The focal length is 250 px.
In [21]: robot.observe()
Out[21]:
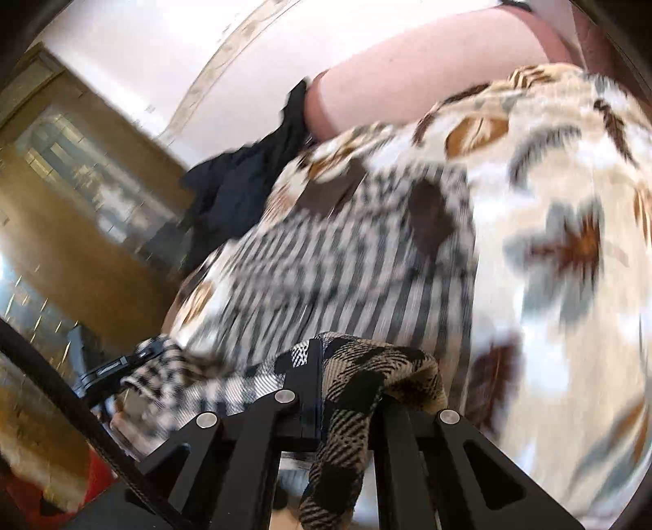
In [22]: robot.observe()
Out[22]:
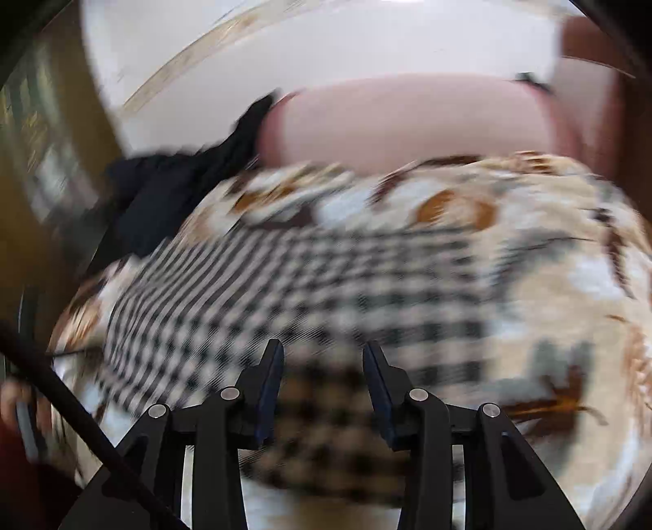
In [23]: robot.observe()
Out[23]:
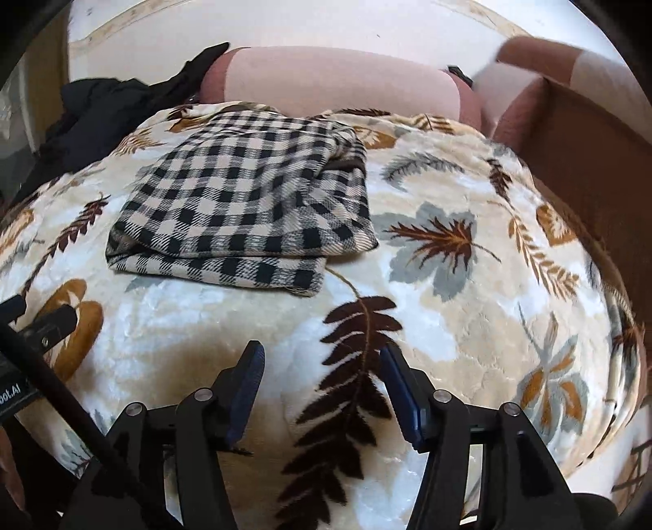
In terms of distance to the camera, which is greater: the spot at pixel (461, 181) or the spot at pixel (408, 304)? spot at pixel (461, 181)
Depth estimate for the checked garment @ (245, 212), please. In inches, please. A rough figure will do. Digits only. 8
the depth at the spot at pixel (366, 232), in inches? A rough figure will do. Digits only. 7
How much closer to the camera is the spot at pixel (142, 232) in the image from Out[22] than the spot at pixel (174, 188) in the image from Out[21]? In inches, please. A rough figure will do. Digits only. 27
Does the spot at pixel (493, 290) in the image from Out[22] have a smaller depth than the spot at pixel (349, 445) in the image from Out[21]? No.
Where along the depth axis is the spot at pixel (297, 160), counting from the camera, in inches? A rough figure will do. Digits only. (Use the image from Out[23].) 8
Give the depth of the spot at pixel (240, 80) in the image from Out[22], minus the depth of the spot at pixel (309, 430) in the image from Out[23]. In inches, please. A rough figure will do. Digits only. 20
